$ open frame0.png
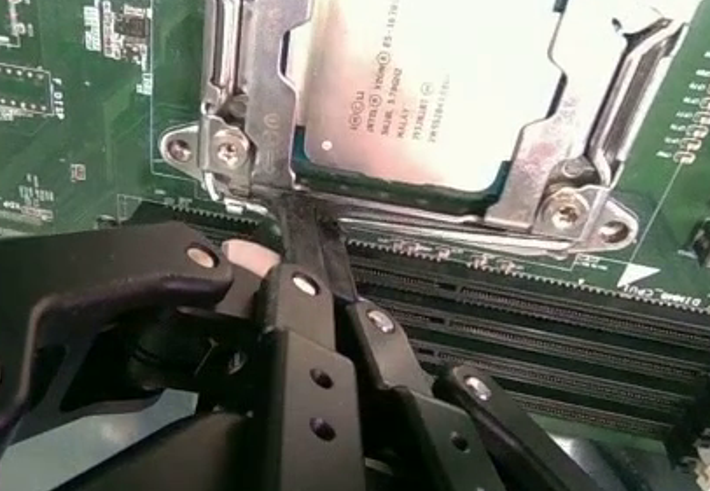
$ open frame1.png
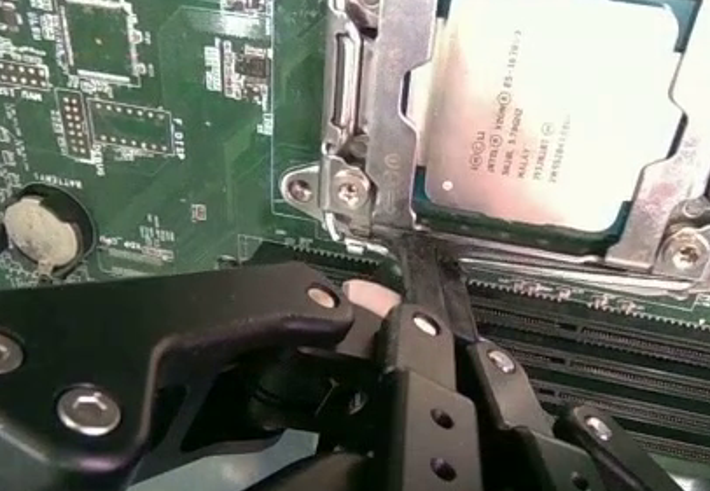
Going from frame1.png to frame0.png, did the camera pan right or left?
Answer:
right
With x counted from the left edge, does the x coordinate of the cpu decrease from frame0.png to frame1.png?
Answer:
no
